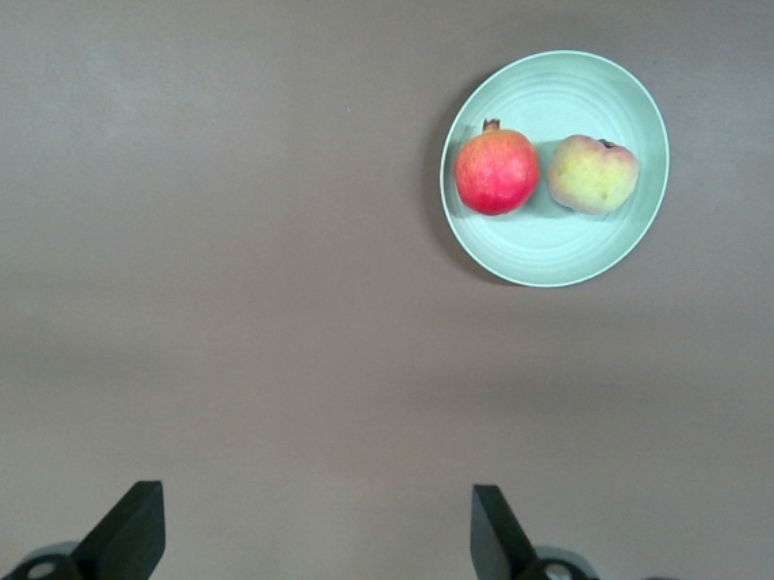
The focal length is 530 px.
Which would need a bigger patch of clear table to be put down, the green plate at pixel (550, 95) or the fruit at pixel (495, 165)?
the green plate
After setting the jaws for the fruit at pixel (495, 165) and then reaching for the green plate at pixel (550, 95), is the jaw gap too wide or too narrow?
too narrow
Say someone nudges the green plate at pixel (550, 95) straight away from the middle of the picture. Would it slide left or right?
right
Turning the picture 90 degrees clockwise into portrait, which half would hold the green plate at pixel (550, 95), the top or bottom?
bottom
